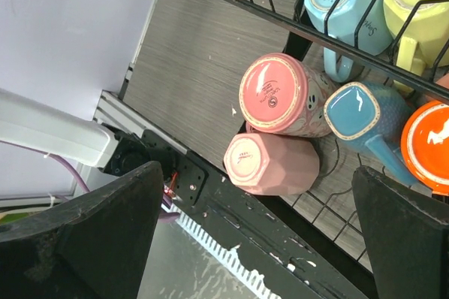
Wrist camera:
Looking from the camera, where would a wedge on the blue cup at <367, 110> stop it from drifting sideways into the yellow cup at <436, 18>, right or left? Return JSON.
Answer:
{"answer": "right"}
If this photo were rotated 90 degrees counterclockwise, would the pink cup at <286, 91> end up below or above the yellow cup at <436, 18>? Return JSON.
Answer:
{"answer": "below"}
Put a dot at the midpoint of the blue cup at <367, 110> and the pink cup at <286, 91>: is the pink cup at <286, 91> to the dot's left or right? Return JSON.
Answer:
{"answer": "left"}
